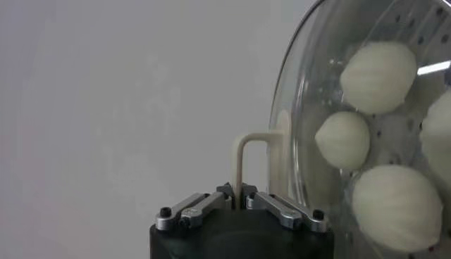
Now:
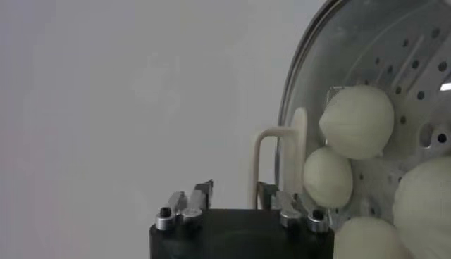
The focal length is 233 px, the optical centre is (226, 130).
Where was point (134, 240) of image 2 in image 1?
[142, 217]
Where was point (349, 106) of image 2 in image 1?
[371, 58]
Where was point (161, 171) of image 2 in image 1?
[171, 148]
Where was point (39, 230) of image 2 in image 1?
[47, 205]
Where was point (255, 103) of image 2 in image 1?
[265, 82]
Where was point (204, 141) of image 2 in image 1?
[214, 119]
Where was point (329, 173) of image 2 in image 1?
[346, 133]
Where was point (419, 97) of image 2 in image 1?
[443, 43]
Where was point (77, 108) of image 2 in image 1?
[89, 83]
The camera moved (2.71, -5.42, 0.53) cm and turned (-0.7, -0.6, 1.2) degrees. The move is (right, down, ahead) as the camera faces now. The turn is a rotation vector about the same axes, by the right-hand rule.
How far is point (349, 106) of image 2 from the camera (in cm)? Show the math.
In image 1: (371, 58)
Lens distortion: small
With the camera's turn undone = (371, 58) rotated by (0.7, 0.6, -1.2) degrees = (373, 51)
Shift in y = 51 - 106 = -55 px
Pixels from centre = 51 - 130 = -79 px
Depth = (focal length * move down - pixels from centre * move ahead) / shift = (233 * (-5.42) - (-79) * 0.53) / (-55) = (-1262.86 - (-41.87)) / (-55) = -1220.99 / (-55) = 22.2 cm
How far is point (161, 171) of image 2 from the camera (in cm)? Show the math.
In image 1: (171, 148)
Lens distortion: small
With the camera's turn undone = (171, 148) rotated by (0.7, 0.6, -1.2) degrees = (174, 146)
Shift in y = 146 - 171 = -25 px
Pixels from centre = 146 - 130 = 16 px
Depth = (focal length * move down - pixels from centre * move ahead) / shift = (233 * (-5.42) - 16 * 0.53) / (-25) = (-1262.86 - 8.48) / (-25) = -1271.34 / (-25) = 50.9 cm
